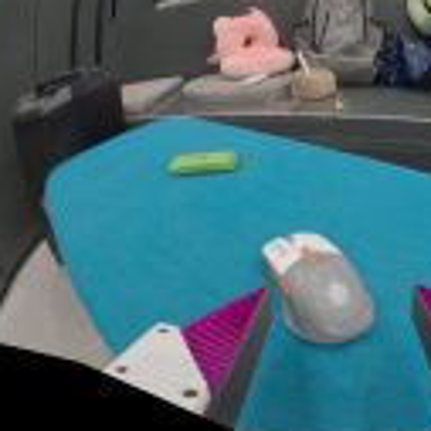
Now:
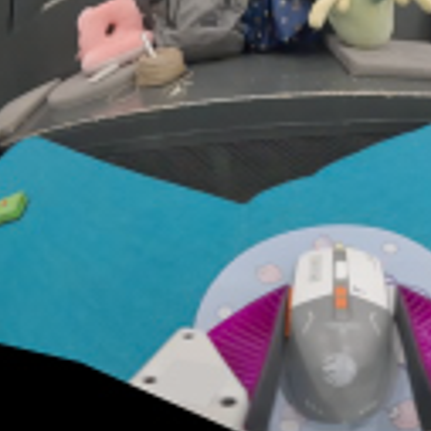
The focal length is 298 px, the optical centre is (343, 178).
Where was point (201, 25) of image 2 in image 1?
[344, 54]
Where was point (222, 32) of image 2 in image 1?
[364, 63]
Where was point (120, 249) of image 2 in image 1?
[384, 192]
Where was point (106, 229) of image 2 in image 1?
[361, 181]
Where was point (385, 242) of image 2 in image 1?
out of view
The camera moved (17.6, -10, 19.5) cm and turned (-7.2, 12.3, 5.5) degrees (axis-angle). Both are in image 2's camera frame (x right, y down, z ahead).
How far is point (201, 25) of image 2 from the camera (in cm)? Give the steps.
Match in image 1: (344, 54)
Lens distortion: too large to triangulate
Depth by eye ≈ 74.9 cm
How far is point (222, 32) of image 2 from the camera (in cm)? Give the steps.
Match in image 1: (364, 63)
Lens distortion: too large to triangulate
Depth by eye ≈ 75.5 cm
